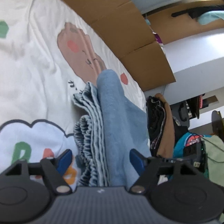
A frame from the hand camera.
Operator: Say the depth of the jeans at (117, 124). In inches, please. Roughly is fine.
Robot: Its depth is about 6 inches.
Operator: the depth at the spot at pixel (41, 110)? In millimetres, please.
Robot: Looks like 140 millimetres.
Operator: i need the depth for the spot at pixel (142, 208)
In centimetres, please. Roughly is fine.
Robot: The spot at pixel (142, 208) sits about 4 centimetres away.
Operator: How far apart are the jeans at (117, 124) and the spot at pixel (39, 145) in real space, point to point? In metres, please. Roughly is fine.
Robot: Best guess: 0.10 metres.
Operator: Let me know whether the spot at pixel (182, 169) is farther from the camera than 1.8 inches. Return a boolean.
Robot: True
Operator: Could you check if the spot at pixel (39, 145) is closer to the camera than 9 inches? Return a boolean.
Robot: True
